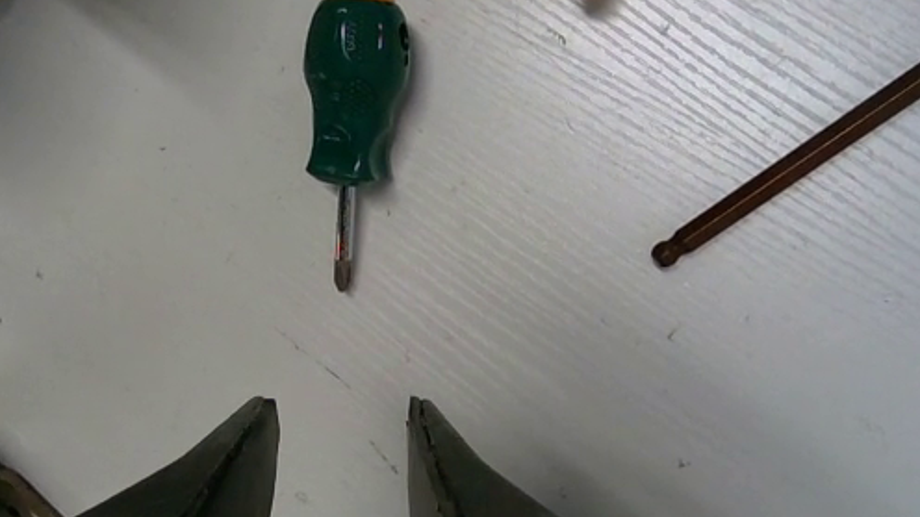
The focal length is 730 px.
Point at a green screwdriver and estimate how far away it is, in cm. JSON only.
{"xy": [357, 47], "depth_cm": 22.5}
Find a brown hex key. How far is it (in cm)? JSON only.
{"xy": [830, 143], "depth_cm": 20.0}
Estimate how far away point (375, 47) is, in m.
0.224
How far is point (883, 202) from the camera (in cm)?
20.1
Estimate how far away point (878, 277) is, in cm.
20.4
